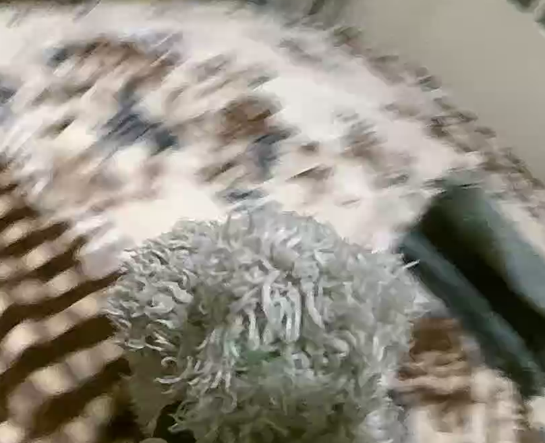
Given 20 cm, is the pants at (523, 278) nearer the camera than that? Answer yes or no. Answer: no
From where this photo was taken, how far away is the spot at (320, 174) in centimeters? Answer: 53.8
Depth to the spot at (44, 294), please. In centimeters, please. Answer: 25.5
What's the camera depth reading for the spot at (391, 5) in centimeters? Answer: 174.2
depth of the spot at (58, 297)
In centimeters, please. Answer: 25.9
